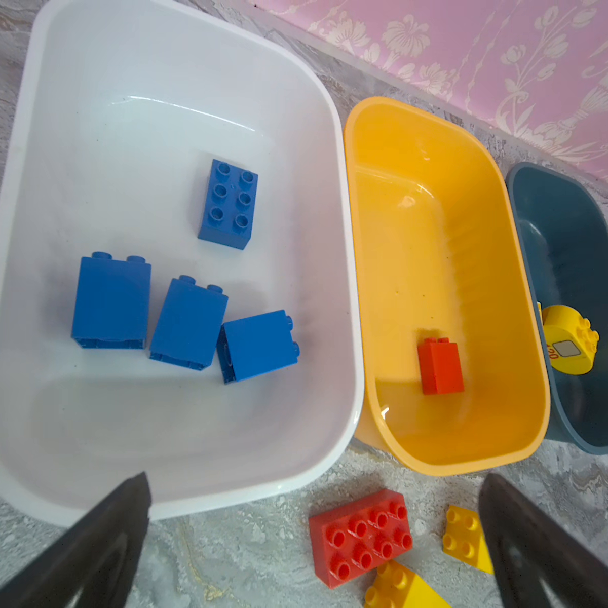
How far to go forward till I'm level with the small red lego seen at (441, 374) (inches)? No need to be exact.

6 in.

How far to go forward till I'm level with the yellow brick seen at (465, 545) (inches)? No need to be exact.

3 in.

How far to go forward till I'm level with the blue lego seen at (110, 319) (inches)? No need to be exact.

3 in.

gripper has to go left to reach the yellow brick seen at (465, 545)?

No.

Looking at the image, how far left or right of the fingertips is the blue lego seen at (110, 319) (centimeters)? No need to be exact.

Left 10 cm.

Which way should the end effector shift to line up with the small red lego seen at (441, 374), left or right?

Right.

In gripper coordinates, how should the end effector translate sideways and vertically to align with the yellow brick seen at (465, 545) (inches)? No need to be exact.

Right 4 in, down 6 in.

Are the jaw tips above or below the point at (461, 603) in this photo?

Above.

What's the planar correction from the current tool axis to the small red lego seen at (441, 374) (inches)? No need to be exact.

Right 4 in, down 3 in.

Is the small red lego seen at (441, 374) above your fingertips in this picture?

Yes.

